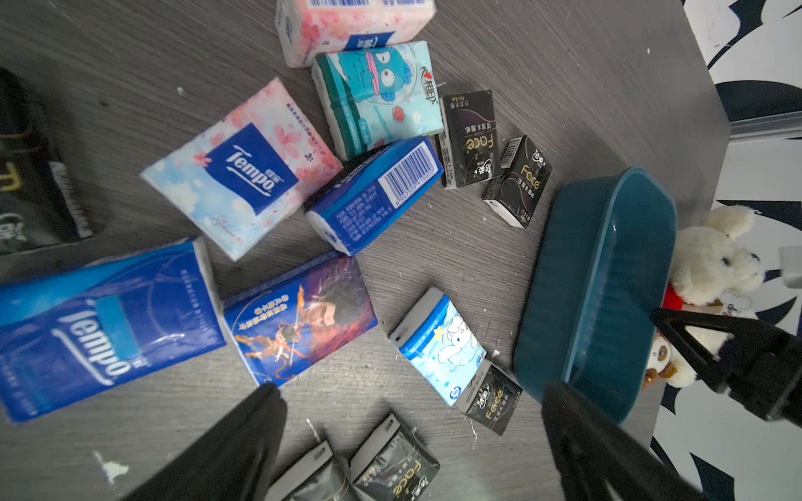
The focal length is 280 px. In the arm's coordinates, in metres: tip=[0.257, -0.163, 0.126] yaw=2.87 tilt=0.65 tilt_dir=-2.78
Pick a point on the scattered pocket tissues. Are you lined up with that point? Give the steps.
Scattered pocket tissues: pixel (243, 173)
Where the gripper would land if lowered straight down: (334, 319)
Gap right in the image ≈ -0.042 m
Gap up in the image ≈ 0.077 m
Image right, in the arm's axes = (cos(yaw), sin(yaw)) = (cos(2.87), sin(2.87)) = (-0.963, 0.268)
Image up, in the arm's axes = (-sin(yaw), cos(yaw)) = (-0.268, -0.963)
Move = gap right × image right + gap up × image up = -0.042 × (-0.963, 0.268) + 0.077 × (-0.268, -0.963) = (0.020, -0.085) m
Goal = tip + move = (0.257, -0.163) + (0.020, -0.085) = (0.277, -0.248) m
Length of the move = √(0.020² + (-0.085)²) = 0.087 m
Lined up (within 0.02 m)? 0.087 ≥ 0.02, so no
